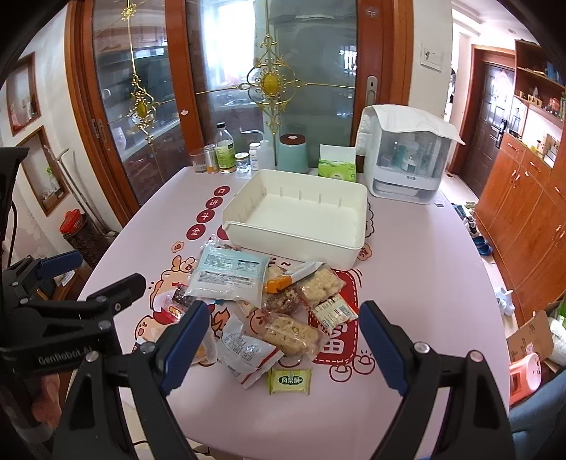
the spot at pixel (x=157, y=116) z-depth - 74.5 centimeters
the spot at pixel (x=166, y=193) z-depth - 71.6 centimeters
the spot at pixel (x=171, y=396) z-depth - 27.0 centimeters
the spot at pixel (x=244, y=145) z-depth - 79.4 centimeters
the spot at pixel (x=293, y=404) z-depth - 27.3 centimeters
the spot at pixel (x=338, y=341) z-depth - 34.7 centimeters
